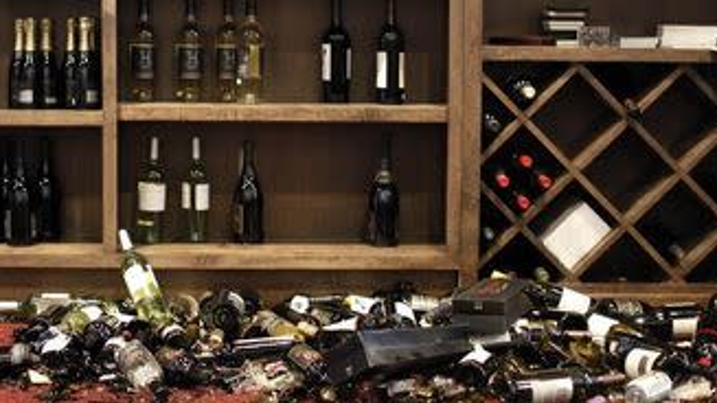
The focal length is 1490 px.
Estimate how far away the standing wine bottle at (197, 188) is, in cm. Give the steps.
Edges: (196, 135), (195, 242)
Physical size ≈ 33.1 cm
Apparent size = √((196 − 195)² + (242 − 135)²) = 107 px
Distance from the camera = focal length × physical size ÷ apparent size = 1490 × 33.1 ÷ 107 = 460.9 cm
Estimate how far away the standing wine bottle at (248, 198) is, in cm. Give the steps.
Edges: (247, 141), (247, 243)
Physical size ≈ 31.5 cm
Apparent size = 243 − 141 = 102 px
Distance from the camera = focal length × physical size ÷ apparent size = 1490 × 31.5 ÷ 102 = 460.1 cm
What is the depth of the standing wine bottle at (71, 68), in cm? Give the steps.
Edges: (71, 17), (70, 108)
Physical size ≈ 27.5 cm
Apparent size = √((71 − 70)² + (108 − 17)²) = 91 px
Distance from the camera = focal length × physical size ÷ apparent size = 1490 × 27.5 ÷ 91 = 450.3 cm
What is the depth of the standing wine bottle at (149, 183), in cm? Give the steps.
Edges: (153, 135), (150, 243)
Physical size ≈ 33.0 cm
Apparent size = √((153 − 150)² + (243 − 135)²) = 108 px
Distance from the camera = focal length × physical size ÷ apparent size = 1490 × 33.0 ÷ 108 = 455.3 cm
